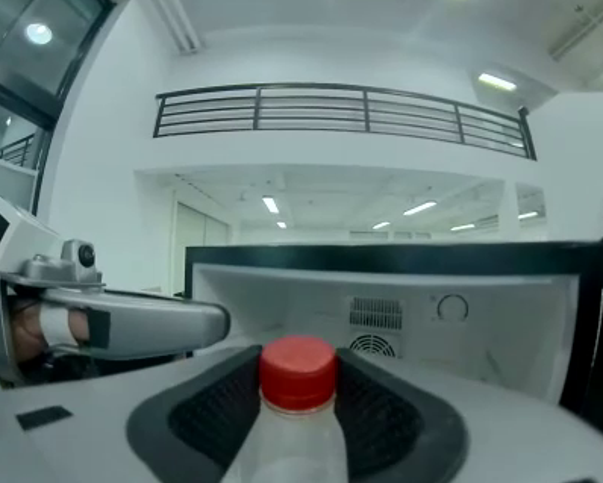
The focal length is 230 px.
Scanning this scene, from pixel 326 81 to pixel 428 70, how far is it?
1917 millimetres

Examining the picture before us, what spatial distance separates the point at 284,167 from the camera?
108.91 inches

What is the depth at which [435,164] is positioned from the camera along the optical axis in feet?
8.90

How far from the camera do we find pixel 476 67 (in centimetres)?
320.9

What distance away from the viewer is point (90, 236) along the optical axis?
2.02 metres

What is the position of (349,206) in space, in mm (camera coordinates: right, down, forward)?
(1144, -833, 5352)

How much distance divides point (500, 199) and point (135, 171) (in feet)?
17.75

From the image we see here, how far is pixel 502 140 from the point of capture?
9.847 feet

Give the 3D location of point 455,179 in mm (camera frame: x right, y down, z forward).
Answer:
(2240, -897, 2894)

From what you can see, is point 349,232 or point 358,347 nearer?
point 358,347

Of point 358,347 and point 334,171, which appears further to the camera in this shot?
point 334,171

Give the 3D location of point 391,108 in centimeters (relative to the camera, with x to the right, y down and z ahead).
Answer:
(134.7, -198.5, 297.8)

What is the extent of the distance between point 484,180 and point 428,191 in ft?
4.10

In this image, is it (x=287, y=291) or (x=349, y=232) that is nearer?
(x=287, y=291)

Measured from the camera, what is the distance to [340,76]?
3.02m

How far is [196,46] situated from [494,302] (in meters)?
4.89

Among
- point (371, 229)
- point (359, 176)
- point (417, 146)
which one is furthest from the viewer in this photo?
point (371, 229)

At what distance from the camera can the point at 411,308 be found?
0.34 metres

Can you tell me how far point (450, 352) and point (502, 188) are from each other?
3.94 m

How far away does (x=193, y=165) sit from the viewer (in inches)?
105.42

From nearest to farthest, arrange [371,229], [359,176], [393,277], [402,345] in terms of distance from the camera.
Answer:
[393,277], [402,345], [359,176], [371,229]

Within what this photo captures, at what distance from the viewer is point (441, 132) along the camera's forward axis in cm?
296.0

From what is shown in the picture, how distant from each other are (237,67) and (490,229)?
7.60 m
